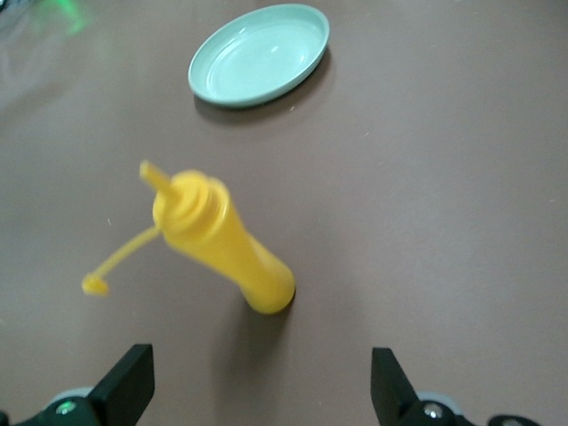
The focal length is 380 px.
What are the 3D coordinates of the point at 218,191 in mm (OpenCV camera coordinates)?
(-39, -13, 228)

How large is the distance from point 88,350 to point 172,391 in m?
0.107

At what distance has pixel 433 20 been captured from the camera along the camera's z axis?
45.9 centimetres

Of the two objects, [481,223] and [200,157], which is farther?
[200,157]

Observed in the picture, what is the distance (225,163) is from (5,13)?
0.994 m

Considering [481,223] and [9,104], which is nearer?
[481,223]

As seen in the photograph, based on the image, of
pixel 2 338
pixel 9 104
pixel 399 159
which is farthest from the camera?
pixel 9 104

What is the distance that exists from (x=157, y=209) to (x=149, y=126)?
343 millimetres

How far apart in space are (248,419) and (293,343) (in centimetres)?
6.4

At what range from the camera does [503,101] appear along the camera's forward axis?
36.1cm

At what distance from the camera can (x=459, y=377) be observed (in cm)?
25.0

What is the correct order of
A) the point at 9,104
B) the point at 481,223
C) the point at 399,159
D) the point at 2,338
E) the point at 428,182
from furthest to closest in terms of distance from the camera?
the point at 9,104
the point at 2,338
the point at 399,159
the point at 428,182
the point at 481,223

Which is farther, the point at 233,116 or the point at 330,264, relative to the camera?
the point at 233,116

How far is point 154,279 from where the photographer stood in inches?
14.80

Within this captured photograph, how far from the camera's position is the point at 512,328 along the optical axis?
0.840 feet

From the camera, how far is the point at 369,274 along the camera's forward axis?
310 mm

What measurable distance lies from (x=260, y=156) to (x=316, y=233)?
0.411 ft

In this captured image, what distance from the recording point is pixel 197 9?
674 mm

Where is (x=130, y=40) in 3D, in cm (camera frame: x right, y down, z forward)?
(-28.0, -31.6, 68.8)

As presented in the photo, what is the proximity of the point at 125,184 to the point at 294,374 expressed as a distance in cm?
32.0

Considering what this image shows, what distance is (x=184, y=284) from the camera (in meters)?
0.362

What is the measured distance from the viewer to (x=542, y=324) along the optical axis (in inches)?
9.92

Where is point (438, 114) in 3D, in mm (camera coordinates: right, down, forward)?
(157, -100, 377)
